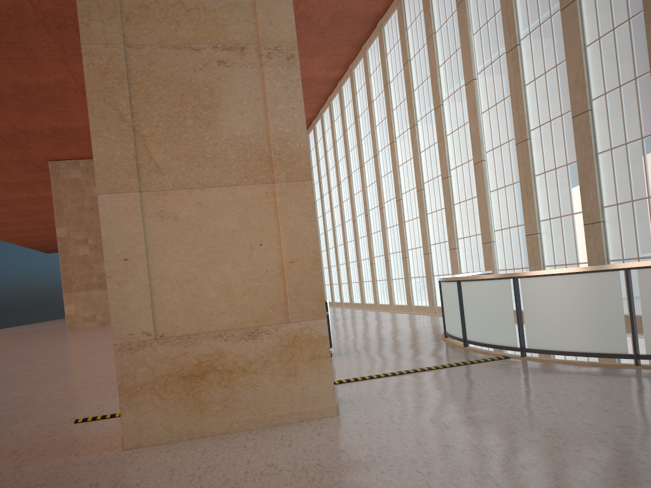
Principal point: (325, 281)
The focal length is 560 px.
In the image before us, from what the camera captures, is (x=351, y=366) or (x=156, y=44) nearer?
(x=156, y=44)

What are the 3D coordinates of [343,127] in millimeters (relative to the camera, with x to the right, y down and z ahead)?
(1408, -11933, 43723)

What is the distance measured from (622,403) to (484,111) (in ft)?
61.7

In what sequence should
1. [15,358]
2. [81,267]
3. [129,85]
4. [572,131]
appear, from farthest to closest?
[81,267] → [15,358] → [572,131] → [129,85]

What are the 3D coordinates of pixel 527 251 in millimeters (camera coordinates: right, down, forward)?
(7716, -1106, 21506)

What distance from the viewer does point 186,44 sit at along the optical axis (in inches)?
317

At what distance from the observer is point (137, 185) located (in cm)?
783

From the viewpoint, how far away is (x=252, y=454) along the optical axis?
22.4 ft

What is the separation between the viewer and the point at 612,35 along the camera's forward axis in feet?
54.0

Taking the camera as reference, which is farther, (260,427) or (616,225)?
(616,225)

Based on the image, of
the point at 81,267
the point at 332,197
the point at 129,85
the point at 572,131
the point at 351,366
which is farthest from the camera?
the point at 81,267

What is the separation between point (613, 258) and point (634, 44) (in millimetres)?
6139

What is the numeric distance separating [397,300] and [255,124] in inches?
1139

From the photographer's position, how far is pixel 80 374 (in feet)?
55.9

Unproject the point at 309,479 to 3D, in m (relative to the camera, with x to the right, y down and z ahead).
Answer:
(-0.16, 2.03, 5.75)

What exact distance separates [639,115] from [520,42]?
6686mm

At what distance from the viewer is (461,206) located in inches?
1048

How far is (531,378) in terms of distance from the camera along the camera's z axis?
9.52 metres

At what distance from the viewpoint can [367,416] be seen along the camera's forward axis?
8.10m

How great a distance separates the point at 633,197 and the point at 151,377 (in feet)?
48.1

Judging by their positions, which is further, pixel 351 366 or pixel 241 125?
pixel 351 366

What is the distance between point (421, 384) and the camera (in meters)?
10.0

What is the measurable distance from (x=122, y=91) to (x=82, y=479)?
5112 mm
